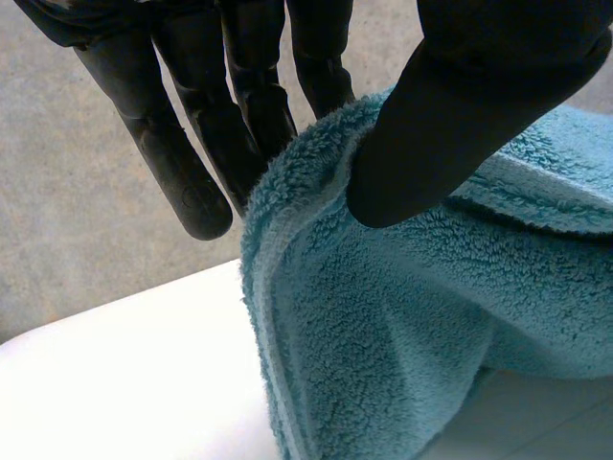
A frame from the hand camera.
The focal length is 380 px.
Depth comparison between point [76, 295] and point [169, 364]: which is farther? Comparing point [169, 364] and point [76, 295], the more distant object is point [76, 295].
Q: distance between point [76, 295] and point [366, 78]? The real-world distance between point [76, 295] and point [366, 78] is approximately 63.5 centimetres.
Distance of point [165, 376] from the lens? The distance from the camera to point [165, 376] comes out to 37.6 centimetres.
distance camera point [107, 403] The camera sees point [107, 403] at a depth of 35.6 centimetres.
what is distance between point [107, 403] and point [169, 364] The distance of point [107, 403] from point [169, 364] is about 6.4 centimetres.
What's the distance to point [366, 78] from the camera position? Seen from the camera, point [366, 78] lies at a depth of 69.9 centimetres.
Let me know the depth of point [72, 435]. The z-distance from the camera to point [72, 435] is 32.2 centimetres.
20 centimetres — is point [154, 383] closer than that to the camera? Answer yes or no. no
